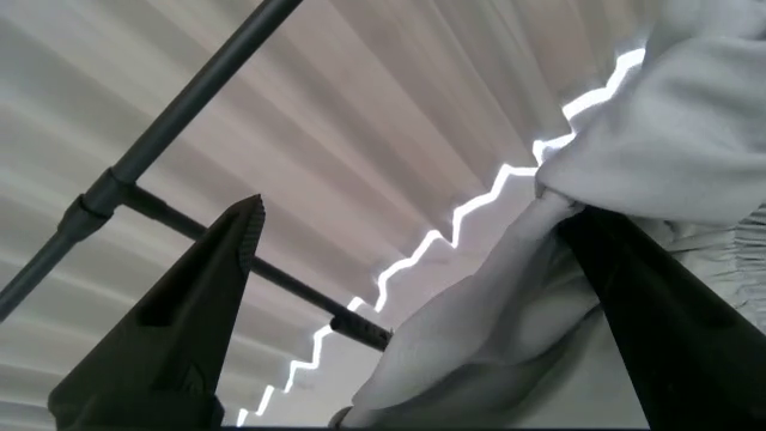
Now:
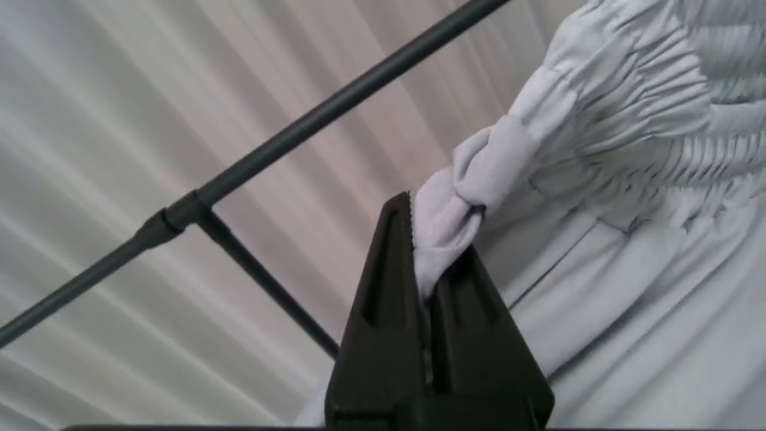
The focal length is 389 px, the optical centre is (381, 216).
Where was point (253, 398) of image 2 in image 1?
[246, 339]
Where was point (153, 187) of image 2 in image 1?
[78, 157]
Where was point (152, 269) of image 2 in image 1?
[109, 242]
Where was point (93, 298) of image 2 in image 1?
[53, 283]
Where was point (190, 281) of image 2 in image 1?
[152, 246]
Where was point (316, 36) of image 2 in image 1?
out of view
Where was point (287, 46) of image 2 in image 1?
out of view
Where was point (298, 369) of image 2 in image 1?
[284, 305]
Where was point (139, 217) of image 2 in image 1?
[73, 192]
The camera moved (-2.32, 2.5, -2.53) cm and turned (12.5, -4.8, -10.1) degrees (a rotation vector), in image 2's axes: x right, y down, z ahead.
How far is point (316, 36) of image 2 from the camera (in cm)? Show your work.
Match in image 1: out of view, so can't triangulate
Estimated depth ~ 97.1 cm
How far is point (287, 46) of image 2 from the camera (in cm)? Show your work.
Match in image 1: out of view, so can't triangulate
Estimated depth ~ 95.4 cm
